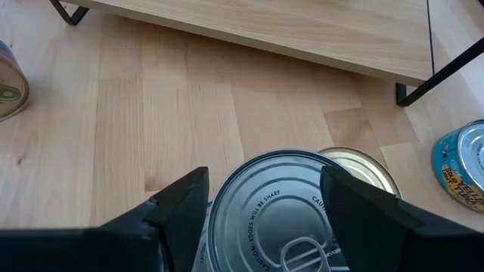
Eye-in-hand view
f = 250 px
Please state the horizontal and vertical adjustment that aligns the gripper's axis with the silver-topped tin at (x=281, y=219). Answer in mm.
right: 11 mm, down: 31 mm
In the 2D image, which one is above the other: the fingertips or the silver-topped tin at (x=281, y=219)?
the fingertips
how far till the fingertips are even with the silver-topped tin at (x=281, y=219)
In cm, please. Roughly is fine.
1 cm
